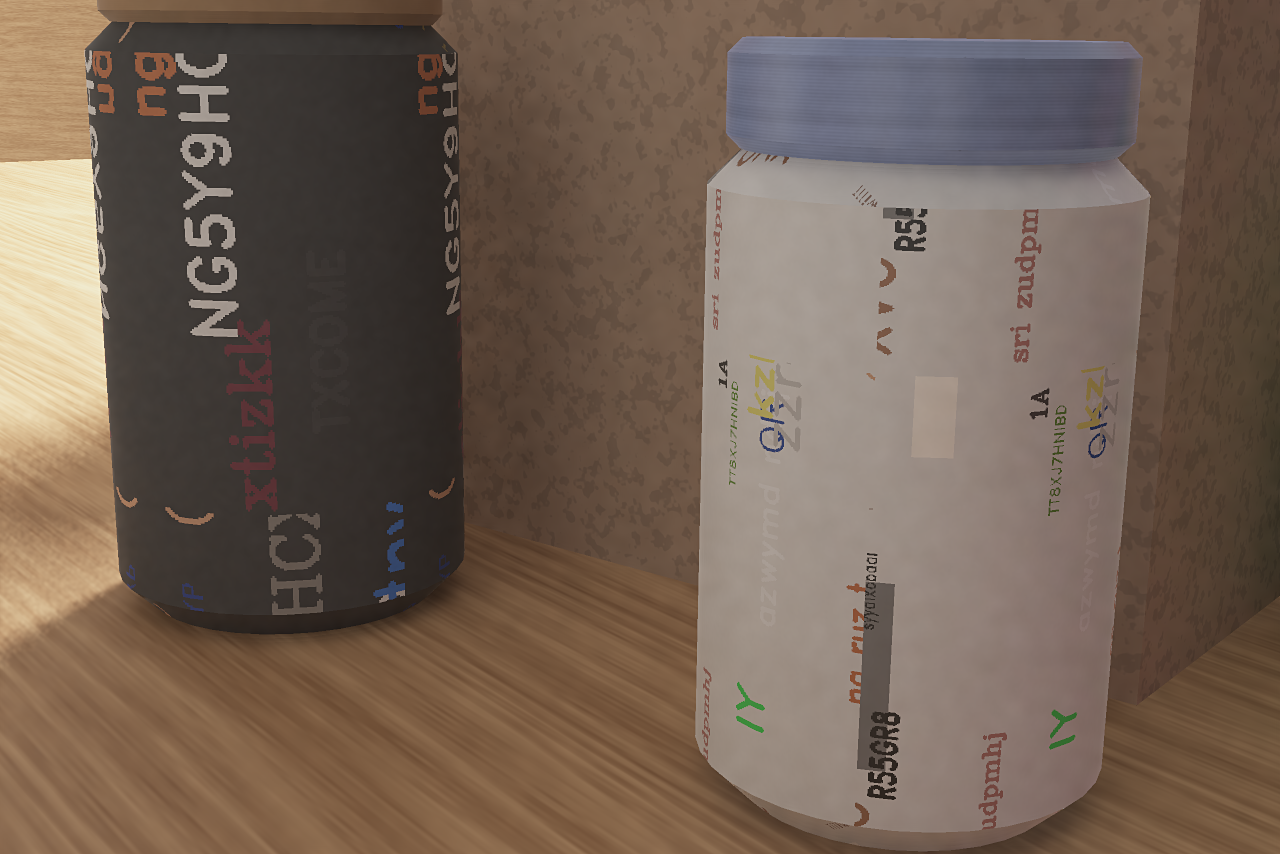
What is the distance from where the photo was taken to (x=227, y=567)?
0.296m

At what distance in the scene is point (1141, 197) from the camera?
0.215 metres

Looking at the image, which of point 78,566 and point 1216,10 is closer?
point 1216,10

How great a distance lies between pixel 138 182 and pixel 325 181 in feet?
0.108

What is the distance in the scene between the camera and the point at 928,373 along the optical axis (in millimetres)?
205

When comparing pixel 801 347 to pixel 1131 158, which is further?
pixel 1131 158

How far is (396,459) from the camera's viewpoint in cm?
30.1

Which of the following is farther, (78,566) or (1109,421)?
(78,566)

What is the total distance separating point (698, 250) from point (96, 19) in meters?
3.179

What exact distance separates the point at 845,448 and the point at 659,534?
0.430 feet

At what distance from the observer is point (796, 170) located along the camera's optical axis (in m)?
0.211

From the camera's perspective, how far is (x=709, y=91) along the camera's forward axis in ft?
1.019

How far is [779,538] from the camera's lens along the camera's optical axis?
219mm

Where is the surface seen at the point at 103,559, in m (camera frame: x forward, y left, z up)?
(0.346, 0.113, -0.028)

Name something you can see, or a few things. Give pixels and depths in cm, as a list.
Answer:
- jar [916, 430]: 20.7 cm

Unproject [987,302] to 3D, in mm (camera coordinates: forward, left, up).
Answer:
(203, -43, 15)

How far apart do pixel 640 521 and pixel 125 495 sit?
4.04 inches

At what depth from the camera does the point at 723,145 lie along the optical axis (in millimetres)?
311
